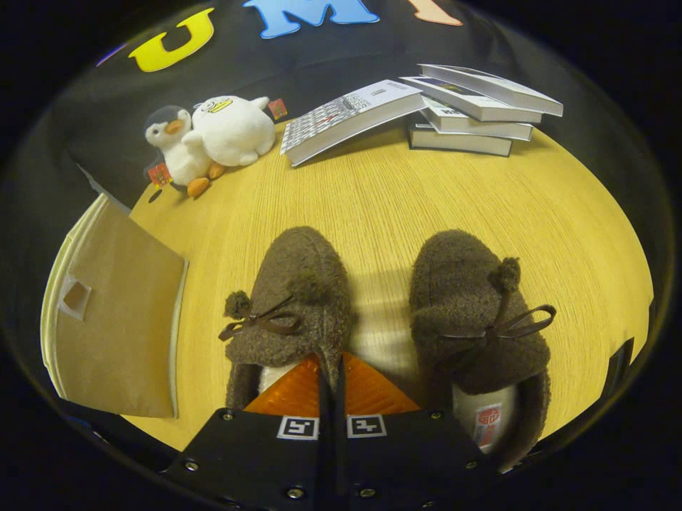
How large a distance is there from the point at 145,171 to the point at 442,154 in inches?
20.27

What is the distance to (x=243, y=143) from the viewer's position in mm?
358

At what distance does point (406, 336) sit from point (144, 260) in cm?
29.8

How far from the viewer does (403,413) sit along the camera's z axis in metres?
0.066

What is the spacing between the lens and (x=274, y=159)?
377 millimetres

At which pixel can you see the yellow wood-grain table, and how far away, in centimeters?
[383,206], 26.1 centimeters

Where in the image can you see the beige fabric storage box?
[113,327]

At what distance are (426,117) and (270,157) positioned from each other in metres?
0.283

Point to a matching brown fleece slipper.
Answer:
[474, 320]

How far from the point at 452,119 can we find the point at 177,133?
0.453 m

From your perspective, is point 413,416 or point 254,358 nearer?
point 413,416

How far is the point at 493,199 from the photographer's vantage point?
23.2cm

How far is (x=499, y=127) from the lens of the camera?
20.9 centimetres

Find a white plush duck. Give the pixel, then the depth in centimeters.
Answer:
(233, 128), 32.5 centimeters

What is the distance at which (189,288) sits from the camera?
0.894 feet

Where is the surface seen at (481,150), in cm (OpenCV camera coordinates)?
(20.3, -17.5, 25.9)

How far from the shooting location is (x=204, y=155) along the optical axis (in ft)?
1.173

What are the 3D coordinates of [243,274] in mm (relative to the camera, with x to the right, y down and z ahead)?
(-117, 25, 262)

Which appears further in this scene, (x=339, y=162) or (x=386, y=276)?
(x=339, y=162)

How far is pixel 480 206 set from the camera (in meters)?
0.231

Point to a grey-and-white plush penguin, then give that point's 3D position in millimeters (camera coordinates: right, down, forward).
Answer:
(180, 145), at (-299, -245, 313)

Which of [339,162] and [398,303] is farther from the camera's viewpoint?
[339,162]
